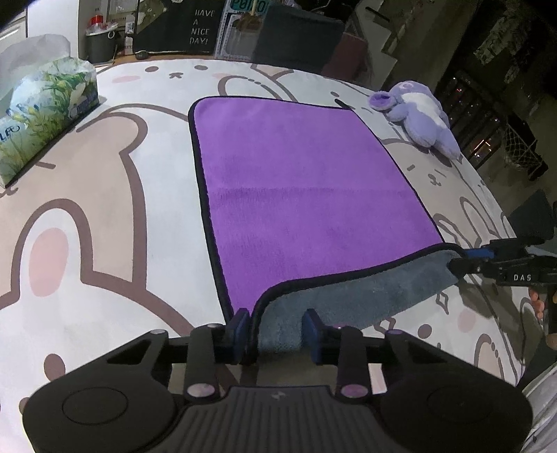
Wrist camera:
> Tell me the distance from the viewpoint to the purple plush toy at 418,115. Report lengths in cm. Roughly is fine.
~41 centimetres.
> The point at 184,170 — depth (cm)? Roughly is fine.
~23 centimetres.
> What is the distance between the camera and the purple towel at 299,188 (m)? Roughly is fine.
~0.26 metres.
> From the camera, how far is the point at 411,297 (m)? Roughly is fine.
~0.22 metres.
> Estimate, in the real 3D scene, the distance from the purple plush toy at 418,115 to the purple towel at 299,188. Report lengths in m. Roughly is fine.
~0.37 metres.
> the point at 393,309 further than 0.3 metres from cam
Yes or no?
No.
